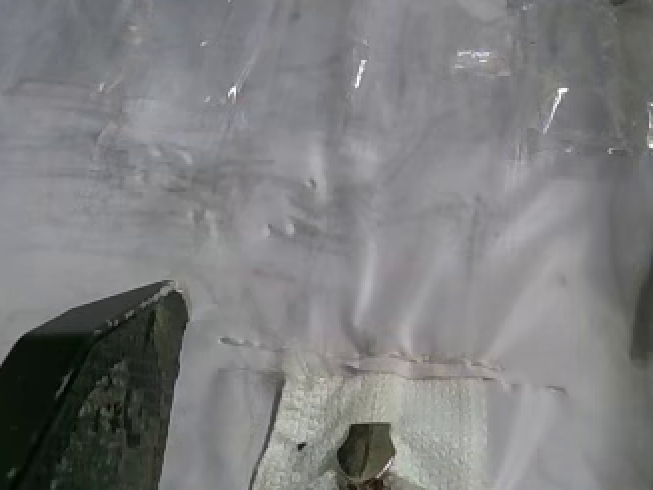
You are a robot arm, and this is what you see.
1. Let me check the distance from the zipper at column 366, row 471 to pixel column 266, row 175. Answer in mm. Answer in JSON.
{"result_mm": 47}
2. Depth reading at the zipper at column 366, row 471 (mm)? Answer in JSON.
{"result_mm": 91}
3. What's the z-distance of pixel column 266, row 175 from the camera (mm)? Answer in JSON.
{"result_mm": 119}
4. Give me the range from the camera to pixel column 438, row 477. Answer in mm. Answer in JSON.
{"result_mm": 90}
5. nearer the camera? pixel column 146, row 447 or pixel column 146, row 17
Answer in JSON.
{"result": "pixel column 146, row 447"}
